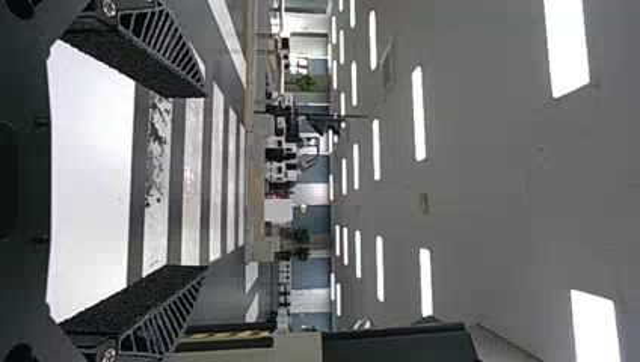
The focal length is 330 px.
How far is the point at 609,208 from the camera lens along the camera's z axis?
5.670 ft

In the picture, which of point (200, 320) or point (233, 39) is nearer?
point (200, 320)

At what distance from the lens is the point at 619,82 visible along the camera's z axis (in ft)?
5.43

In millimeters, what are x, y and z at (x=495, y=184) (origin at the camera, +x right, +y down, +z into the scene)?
(1421, 44, 2718)

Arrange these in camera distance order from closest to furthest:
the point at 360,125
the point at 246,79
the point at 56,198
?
the point at 56,198 → the point at 246,79 → the point at 360,125

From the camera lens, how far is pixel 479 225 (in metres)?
2.97

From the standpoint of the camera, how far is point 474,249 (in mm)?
3049

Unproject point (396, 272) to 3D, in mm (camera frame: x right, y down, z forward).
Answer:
(1172, 1533, 5406)

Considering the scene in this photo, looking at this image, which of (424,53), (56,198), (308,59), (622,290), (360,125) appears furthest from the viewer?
(308,59)

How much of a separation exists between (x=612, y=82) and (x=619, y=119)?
20.7 centimetres

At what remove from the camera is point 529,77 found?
7.646 ft

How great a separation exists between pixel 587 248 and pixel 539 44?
1376mm

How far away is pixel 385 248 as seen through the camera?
611.9cm

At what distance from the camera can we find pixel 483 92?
291.3cm

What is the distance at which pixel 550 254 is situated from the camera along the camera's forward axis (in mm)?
2130

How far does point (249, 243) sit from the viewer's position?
21.389 ft

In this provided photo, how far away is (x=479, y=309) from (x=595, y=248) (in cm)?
140.2

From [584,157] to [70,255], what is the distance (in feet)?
7.70

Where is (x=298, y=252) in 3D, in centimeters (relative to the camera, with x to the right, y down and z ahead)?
(-108.3, 293.3, 1314.5)

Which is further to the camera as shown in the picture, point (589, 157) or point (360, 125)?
point (360, 125)

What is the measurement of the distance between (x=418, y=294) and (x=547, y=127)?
2.97 meters

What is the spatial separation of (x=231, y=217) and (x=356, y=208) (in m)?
4.33

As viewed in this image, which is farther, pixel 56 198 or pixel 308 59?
pixel 308 59
